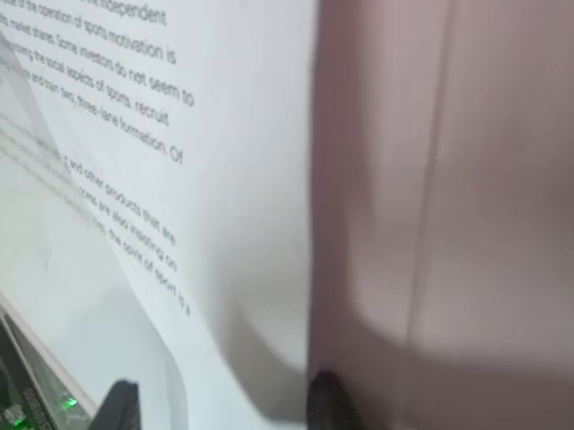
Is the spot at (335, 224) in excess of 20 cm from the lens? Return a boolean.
false
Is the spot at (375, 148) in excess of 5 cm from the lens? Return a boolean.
true
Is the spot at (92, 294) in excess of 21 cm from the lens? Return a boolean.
false
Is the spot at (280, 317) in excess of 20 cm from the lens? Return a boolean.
false
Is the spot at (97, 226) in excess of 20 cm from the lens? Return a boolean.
false
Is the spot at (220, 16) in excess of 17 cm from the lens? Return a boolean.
false
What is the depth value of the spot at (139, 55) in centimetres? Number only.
9.4
